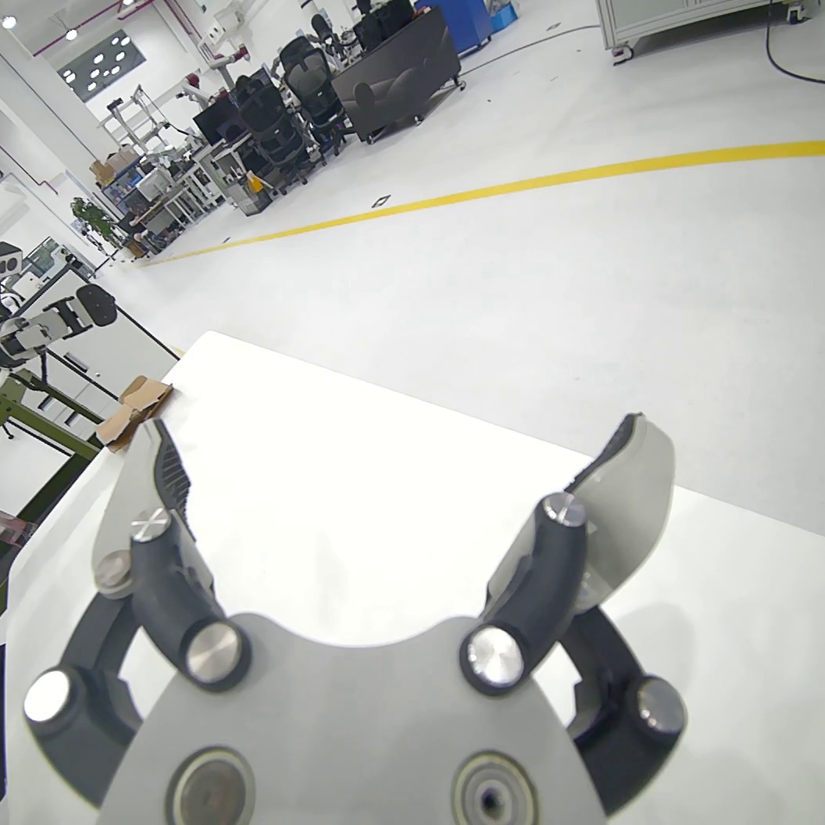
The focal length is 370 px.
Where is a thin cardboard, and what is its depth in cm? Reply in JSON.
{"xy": [144, 396], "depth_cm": 68.8}
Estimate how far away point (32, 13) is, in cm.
401.9
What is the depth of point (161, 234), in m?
4.510
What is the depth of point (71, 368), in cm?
143.1
